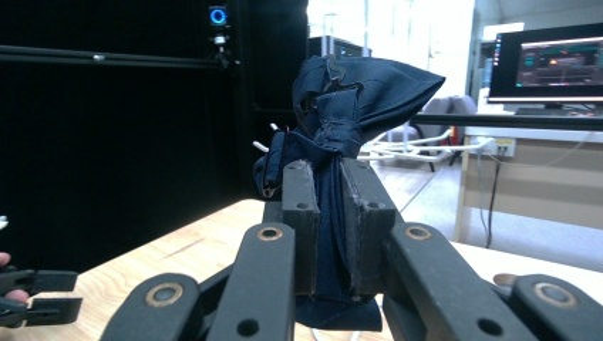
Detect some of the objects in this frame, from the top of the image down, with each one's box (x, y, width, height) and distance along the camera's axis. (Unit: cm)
- motion capture camera: [209, 6, 20, 41], 136.3 cm
- black computer monitor: [488, 23, 115, 84], 147.8 cm
- wooden desk: [457, 126, 146, 106], 124.2 cm
- wooden desk: [0, 200, 603, 141], 52.2 cm

